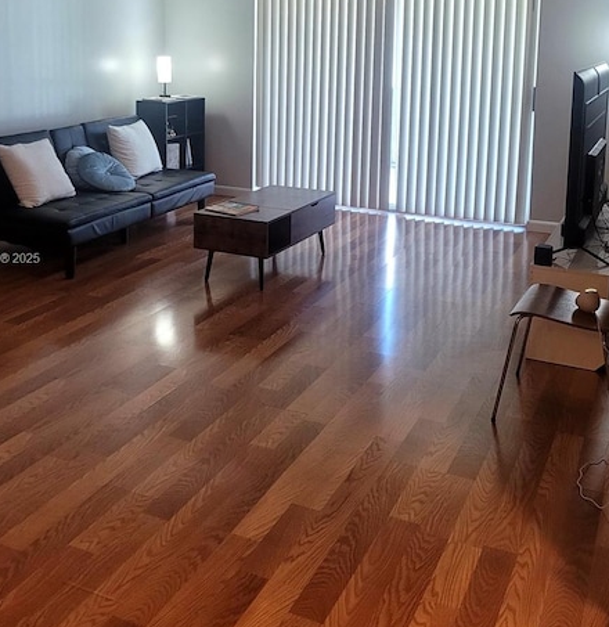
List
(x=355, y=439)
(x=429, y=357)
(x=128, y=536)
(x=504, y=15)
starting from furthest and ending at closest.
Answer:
(x=504, y=15), (x=429, y=357), (x=355, y=439), (x=128, y=536)

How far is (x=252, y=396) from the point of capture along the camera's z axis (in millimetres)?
3956

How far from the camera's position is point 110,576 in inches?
107

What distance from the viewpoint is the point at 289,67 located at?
7.69 meters

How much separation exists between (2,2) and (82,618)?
4908 mm

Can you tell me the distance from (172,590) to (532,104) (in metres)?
5.28

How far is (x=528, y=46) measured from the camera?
6803mm

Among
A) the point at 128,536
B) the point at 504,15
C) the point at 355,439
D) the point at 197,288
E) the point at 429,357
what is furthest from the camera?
the point at 504,15

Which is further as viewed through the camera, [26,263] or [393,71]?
[393,71]

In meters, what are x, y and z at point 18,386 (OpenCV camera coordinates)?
(-1.23, 0.31, 3.99)

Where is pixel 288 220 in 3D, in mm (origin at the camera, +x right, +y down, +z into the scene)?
(-97, -567, 5632)

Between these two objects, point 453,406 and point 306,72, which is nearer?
point 453,406

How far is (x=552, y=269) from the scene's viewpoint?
14.1 feet

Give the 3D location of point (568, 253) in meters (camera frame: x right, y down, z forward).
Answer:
(1.30, -0.29, 4.55)

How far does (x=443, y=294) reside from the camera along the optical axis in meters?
5.45

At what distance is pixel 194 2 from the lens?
7.89m

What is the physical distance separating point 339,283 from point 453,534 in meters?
2.87

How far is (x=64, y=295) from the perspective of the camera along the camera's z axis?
5319 millimetres

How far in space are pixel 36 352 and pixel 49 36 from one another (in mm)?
3213

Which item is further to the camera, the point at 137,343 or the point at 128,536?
the point at 137,343

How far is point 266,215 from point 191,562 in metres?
3.07

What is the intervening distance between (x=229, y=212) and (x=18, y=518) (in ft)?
9.49

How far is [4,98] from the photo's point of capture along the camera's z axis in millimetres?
6340
